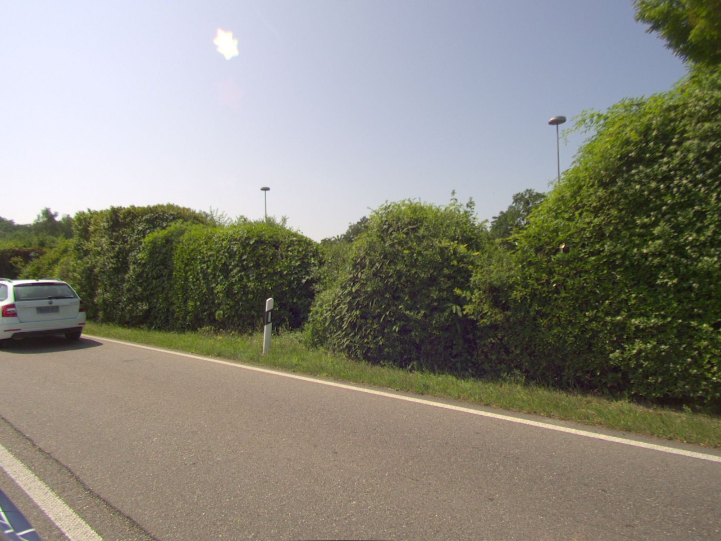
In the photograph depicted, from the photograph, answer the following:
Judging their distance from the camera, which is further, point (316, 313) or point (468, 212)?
point (316, 313)

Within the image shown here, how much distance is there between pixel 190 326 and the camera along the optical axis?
11.0m

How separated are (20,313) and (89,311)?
1.20m

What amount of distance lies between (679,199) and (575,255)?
1.12 metres

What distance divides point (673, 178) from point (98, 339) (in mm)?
11633

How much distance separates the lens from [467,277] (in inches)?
249

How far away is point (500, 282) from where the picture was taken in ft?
18.9

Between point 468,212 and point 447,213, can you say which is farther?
point 447,213

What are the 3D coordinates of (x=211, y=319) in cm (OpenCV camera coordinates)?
(-355, 114, 1059)

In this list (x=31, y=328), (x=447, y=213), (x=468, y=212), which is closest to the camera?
(x=468, y=212)

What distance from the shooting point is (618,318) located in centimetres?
497

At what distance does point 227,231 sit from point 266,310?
242 centimetres

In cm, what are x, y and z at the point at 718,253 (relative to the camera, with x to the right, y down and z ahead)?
(337, -15, 436)

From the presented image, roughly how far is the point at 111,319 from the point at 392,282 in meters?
9.92

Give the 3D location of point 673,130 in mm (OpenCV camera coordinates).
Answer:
(3191, -1396, 4698)

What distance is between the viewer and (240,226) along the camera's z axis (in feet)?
35.6

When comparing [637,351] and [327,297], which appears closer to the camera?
[637,351]

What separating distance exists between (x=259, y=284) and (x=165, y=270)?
340 cm

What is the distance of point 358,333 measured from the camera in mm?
7350

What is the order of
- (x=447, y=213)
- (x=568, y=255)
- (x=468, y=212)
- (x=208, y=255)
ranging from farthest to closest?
(x=208, y=255) > (x=447, y=213) > (x=468, y=212) > (x=568, y=255)

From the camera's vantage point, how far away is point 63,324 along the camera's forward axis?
885 cm

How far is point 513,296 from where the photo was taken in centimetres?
590

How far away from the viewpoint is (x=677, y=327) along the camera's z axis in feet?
15.2
